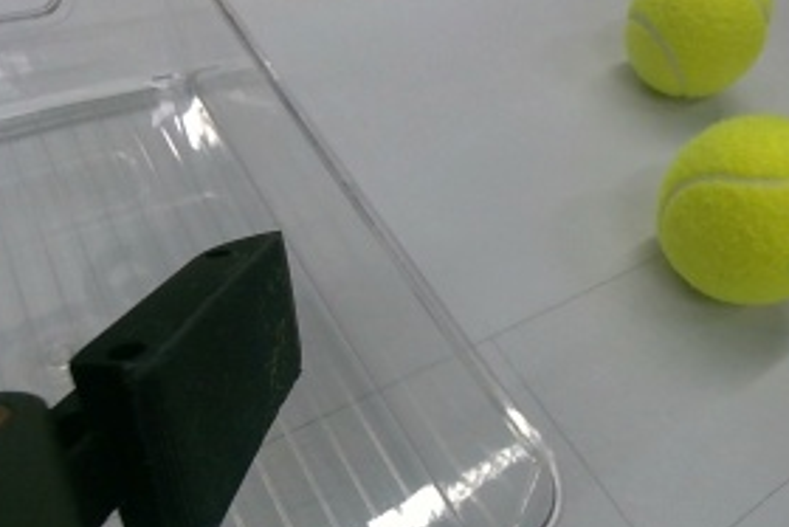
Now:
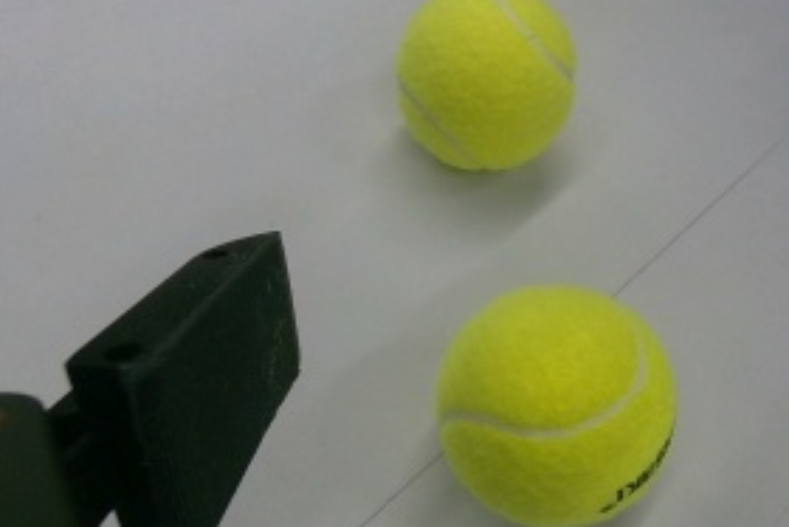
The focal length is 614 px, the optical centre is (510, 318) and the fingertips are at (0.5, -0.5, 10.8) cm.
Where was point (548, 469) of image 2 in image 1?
[764, 209]
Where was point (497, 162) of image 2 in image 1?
[698, 83]
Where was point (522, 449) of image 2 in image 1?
[745, 195]
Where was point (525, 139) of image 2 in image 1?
[727, 60]
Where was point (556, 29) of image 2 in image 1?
out of view
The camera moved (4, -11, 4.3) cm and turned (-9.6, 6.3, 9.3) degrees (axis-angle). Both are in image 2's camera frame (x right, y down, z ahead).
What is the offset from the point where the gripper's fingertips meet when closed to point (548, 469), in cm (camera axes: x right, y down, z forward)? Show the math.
Same point in image 1: (764, 209)
Lens distortion: small
Without the rotation = (764, 209) rotated by (9.6, -6.3, -9.3) degrees = (669, 70)
Shift in y = 70 - 469 = -399 px
Pixels from centre = 70 - 318 = -248 px
Depth = (focal length * move down - pixels from centre * move ahead) / shift = (614 * (-11) - (-248) * 4.3) / (-399) = (-6754 - (-1066.4)) / (-399) = -5687.6 / (-399) = 14.3 cm
Right of the camera = (x - centre x) * depth / focal length = (548 - 510) * 14.3 / 614 = 0.9 cm
Down from the camera = (y - centre y) * depth / focal length = (469 - 318) * 14.3 / 614 = 3.5 cm
Offset = (right, down, depth) - fingertips = (0.9, 3.5, 14.3) - (0.5, -0.5, 10.8) = (0.4, 4.0, 3.5) cm
If I closed now, would that point be between the fingertips? no
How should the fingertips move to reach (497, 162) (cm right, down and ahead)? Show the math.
Same point in image 1: (698, 83)
Lens distortion: small
Without the rotation = (698, 83) rotated by (9.6, -6.3, -9.3) degrees = (588, -61)
Shift in y = -61 - 162 = -223 px
Pixels from centre = -61 - 318 = -379 px
Depth = (focal length * move down - pixels from centre * move ahead) / shift = (614 * (-11) - (-379) * 4.3) / (-223) = (-6754 - (-1629.7)) / (-223) = -5124.3 / (-223) = 23.0 cm
Right of the camera = (x - centre x) * depth / focal length = (497 - 510) * 23.0 / 614 = -0.5 cm
Down from the camera = (y - centre y) * depth / focal length = (162 - 318) * 23.0 / 614 = -5.8 cm
Offset = (right, down, depth) - fingertips = (-0.5, -5.8, 23.0) - (0.5, -0.5, 10.8) = (-1.0, -5.3, 12.2) cm
If I closed now, would that point be between the fingertips? no
